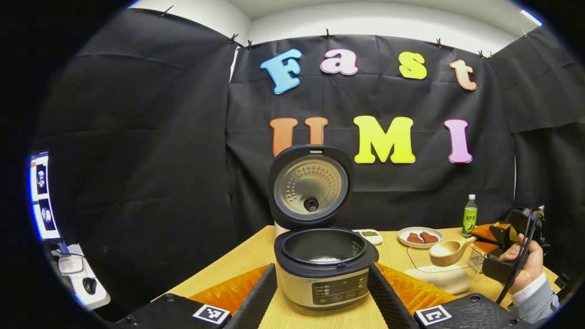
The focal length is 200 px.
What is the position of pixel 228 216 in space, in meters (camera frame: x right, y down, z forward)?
(-0.382, 0.332, 1.060)

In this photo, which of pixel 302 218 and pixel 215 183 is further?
pixel 215 183

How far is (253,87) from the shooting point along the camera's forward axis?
110.6cm

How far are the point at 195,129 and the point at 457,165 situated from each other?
1.45 metres

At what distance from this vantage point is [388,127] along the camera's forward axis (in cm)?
94.2

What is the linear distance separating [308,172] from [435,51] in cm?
140.5

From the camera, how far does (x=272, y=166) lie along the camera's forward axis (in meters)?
0.46

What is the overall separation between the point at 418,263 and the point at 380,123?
0.80m

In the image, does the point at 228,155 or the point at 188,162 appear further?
the point at 228,155

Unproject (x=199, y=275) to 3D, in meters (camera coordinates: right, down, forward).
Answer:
(-0.290, 0.343, 0.430)

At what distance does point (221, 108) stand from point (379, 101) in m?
0.91

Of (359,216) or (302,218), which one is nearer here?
(302,218)

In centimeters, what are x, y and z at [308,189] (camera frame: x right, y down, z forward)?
(4.1, 7.6, 51.1)

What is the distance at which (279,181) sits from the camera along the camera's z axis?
47.6 centimetres

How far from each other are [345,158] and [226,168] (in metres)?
0.82

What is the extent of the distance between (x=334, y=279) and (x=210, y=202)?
86.8cm

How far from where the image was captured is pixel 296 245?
1.480 feet

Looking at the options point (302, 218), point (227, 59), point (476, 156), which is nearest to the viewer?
point (302, 218)

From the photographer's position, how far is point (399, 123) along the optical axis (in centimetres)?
92.7

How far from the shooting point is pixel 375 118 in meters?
0.96

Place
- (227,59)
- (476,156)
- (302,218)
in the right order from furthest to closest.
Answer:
(227,59)
(476,156)
(302,218)

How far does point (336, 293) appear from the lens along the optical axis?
0.29 metres

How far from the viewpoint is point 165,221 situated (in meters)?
0.76
